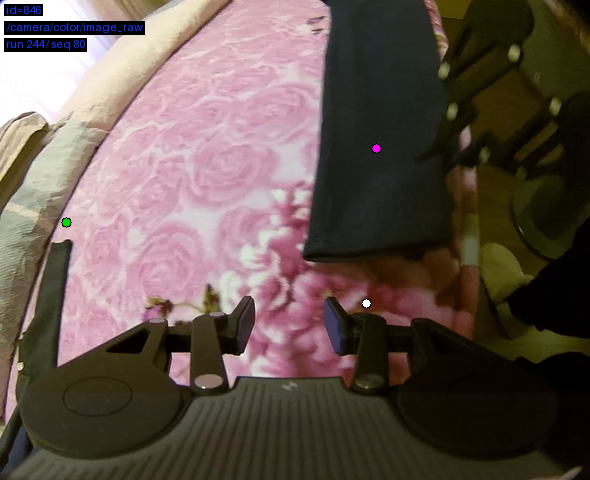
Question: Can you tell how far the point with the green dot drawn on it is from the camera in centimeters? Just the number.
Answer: 45.6

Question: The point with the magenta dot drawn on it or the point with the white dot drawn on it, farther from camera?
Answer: point with the magenta dot drawn on it

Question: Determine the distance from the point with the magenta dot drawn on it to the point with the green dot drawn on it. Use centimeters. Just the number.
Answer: 60.6

